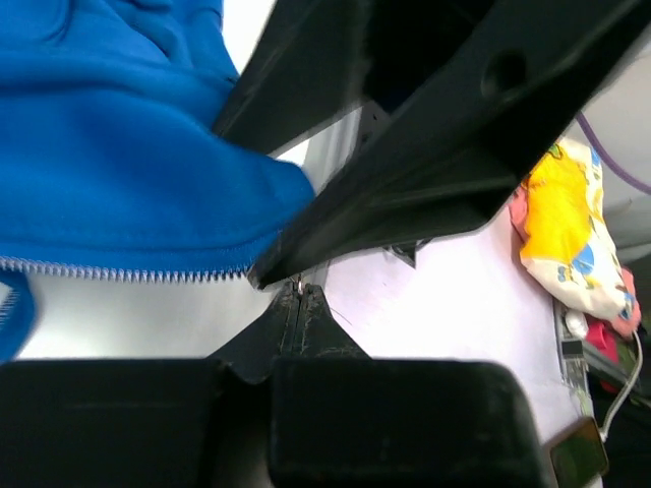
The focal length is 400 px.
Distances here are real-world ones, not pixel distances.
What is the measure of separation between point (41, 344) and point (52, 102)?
158 millimetres

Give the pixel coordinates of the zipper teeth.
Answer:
(123, 275)

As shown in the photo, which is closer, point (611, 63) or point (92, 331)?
point (611, 63)

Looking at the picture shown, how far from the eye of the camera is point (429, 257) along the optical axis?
1.617ft

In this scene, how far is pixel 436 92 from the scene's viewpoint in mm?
86

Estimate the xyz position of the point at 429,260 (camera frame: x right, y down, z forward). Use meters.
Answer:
(0.138, 0.016, 0.491)

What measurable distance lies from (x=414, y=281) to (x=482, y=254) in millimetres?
178

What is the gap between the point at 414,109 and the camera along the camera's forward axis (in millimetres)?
89

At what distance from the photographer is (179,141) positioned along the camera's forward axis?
0.125 meters

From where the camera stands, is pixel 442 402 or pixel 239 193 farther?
pixel 239 193

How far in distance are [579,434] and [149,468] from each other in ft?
2.391

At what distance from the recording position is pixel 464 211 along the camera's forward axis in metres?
0.132

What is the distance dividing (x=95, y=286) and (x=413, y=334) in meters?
0.312

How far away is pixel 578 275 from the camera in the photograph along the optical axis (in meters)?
0.604

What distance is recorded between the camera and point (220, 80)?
0.460ft

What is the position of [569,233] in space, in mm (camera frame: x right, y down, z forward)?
(392, -23, 618)

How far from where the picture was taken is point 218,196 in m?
0.124
